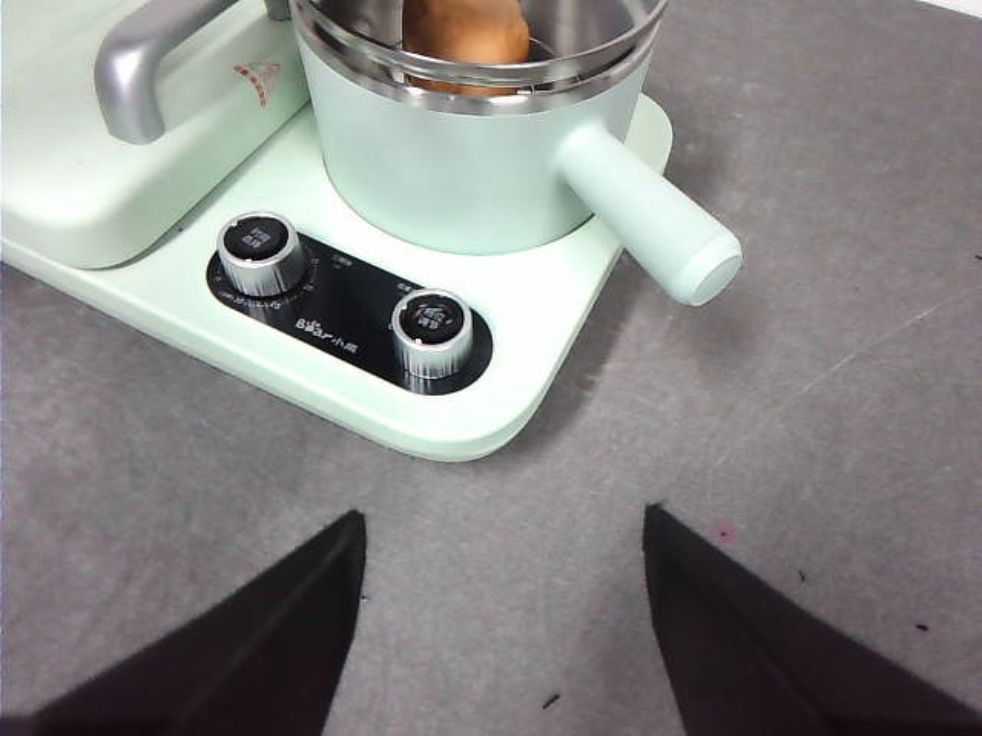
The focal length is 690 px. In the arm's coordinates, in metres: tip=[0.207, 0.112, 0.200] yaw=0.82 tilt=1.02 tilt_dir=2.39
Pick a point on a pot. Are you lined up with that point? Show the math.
Pot: at (462, 154)
Going straight down, the gripper lands at: (500, 728)
Gap right in the image ~ -0.018 m
Gap up in the image ~ 0.182 m
Image right, in the arm's axes = (cos(yaw), sin(yaw)) = (cos(0.82), sin(0.82)) = (0.682, 0.731)
Image up, in the arm's axes = (-sin(yaw), cos(yaw)) = (-0.731, 0.682)
Move = gap right * image right + gap up * image up = -0.018 * (0.682, 0.731) + 0.182 * (-0.731, 0.682) = (-0.145, 0.111) m
New position = tip + move = (0.207, 0.112) + (-0.145, 0.111) = (0.062, 0.223) m
Length of the move = sqrt((-0.145)**2 + 0.111**2) = 0.183 m
Lined up (within 0.02 m)? 0.183 >= 0.02, so no
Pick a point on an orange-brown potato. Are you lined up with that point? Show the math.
Orange-brown potato: at (464, 28)
Going straight down, the gripper lands at: (500, 728)
Gap right in the image ~ -0.019 m
Gap up in the image ~ 0.236 m
Image right, in the arm's axes = (cos(yaw), sin(yaw)) = (cos(0.82), sin(0.82)) = (0.682, 0.731)
Image up, in the arm's axes = (-sin(yaw), cos(yaw)) = (-0.731, 0.682)
Move = gap right * image right + gap up * image up = -0.019 * (0.682, 0.731) + 0.236 * (-0.731, 0.682) = (-0.185, 0.147) m
New position = tip + move = (0.207, 0.112) + (-0.185, 0.147) = (0.022, 0.259) m
Length of the move = sqrt((-0.185)**2 + 0.147**2) = 0.236 m
Lined up (within 0.02 m)? 0.236 >= 0.02, so no
